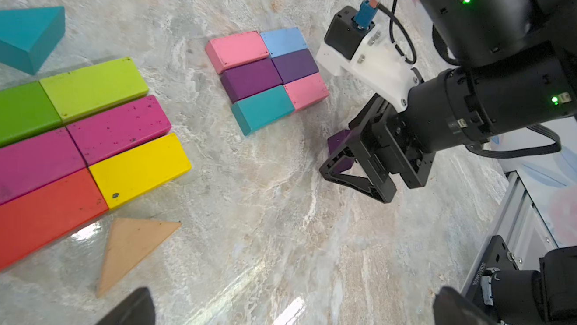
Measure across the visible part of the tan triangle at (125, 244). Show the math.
Actual size ≈ 2.7 cm
Edges: (110, 227), (141, 262)
Size in the image = √((141 - 110)² + (262 - 227)²) = 47 px
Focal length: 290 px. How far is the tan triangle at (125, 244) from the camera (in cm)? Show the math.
Depth = focal length · actual size / size in the image = 290 · 2.7 / 47 = 16.7 cm
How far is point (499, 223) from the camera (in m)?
0.505
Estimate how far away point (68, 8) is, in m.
0.230
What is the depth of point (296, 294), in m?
0.260
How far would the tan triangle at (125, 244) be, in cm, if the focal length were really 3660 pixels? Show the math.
Depth = focal length · actual size / size in the image = 3660 · 2.7 / 47 = 210.3 cm
